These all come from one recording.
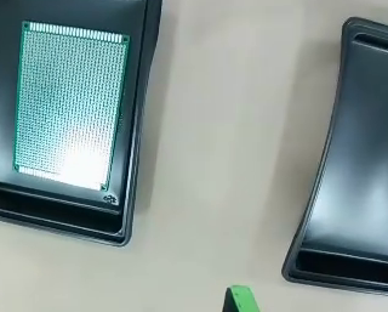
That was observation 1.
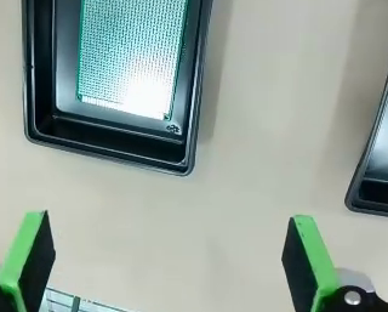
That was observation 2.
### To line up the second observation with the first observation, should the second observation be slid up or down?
down

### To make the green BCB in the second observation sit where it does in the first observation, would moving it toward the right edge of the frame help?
no

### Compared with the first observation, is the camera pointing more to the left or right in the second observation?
left

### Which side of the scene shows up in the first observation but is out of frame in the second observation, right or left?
right

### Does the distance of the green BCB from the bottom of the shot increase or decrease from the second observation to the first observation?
decrease

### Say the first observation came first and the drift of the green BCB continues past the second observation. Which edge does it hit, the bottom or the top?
the top

